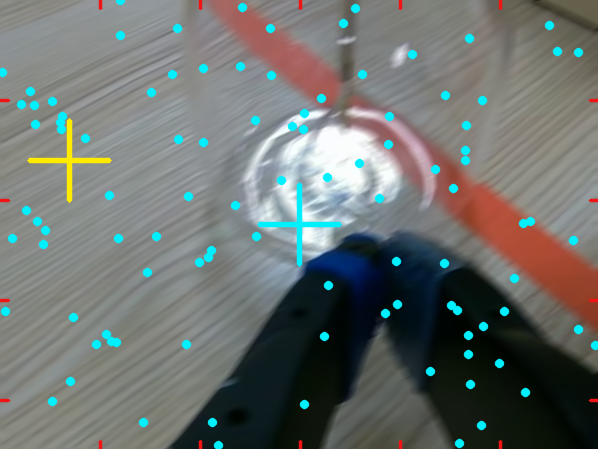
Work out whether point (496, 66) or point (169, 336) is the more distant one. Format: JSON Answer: {"value": "point (169, 336)"}
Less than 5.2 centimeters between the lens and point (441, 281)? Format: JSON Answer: {"value": false}
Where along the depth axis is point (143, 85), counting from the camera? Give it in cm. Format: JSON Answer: {"value_cm": 23.1}
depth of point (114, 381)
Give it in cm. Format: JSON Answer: {"value_cm": 15.8}
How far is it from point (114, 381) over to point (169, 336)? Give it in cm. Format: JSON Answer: {"value_cm": 2.0}
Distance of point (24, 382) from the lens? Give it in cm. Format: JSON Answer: {"value_cm": 15.9}
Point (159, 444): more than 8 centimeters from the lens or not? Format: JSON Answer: {"value": true}
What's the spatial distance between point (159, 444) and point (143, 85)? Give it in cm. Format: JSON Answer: {"value_cm": 14.8}
